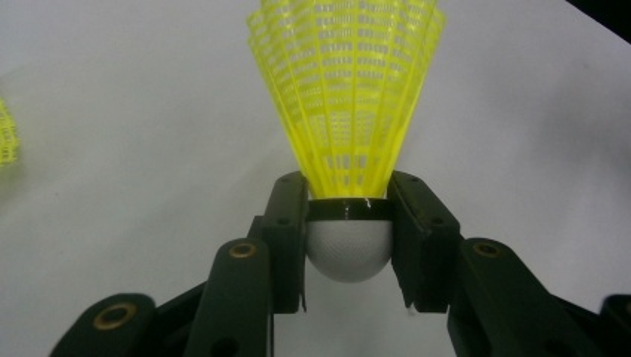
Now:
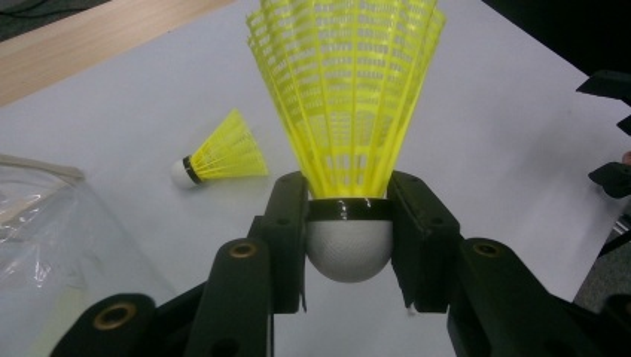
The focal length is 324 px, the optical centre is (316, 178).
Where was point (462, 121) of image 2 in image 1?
[436, 73]
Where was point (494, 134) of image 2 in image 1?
[488, 95]
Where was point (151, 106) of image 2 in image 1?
out of view
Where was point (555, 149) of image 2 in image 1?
[577, 118]
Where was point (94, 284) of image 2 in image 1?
out of view
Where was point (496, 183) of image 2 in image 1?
[502, 174]
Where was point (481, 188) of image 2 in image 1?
[480, 182]
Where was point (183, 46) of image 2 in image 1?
out of view
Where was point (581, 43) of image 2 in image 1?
out of view
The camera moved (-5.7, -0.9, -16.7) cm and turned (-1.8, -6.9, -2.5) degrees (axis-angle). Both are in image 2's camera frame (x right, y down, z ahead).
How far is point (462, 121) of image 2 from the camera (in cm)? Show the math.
Match in image 1: (436, 73)
Lens distortion: small
Corrected for the turn = (436, 73) rotated by (1.8, 6.9, 2.5) degrees = (489, 62)
Parallax in y = 62 - 121 = -59 px
Pixels from centre = 62 - 178 = -116 px
Depth = (focal length * move down - pixels from centre * move ahead) / parallax = (324 * (-0.9) - (-116) * (-16.7)) / (-59) = (-291.6 - 1937.2) / (-59) = -2228.8 / (-59) = 37.8 cm
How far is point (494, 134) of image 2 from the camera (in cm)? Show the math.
Match in image 1: (488, 95)
Lens distortion: small
Corrected for the turn = (488, 95) rotated by (1.8, 6.9, 2.5) degrees = (548, 86)
Parallax in x = 548 - 494 = 54 px
Pixels from centre = 548 - 316 = 232 px
Depth = (focal length * move right - pixels from centre * move ahead) / parallax = (324 * (-5.7) - 232 * (-16.7)) / 54 = (-1846.8 - (-3874.4)) / 54 = 2027.6 / 54 = 37.5 cm
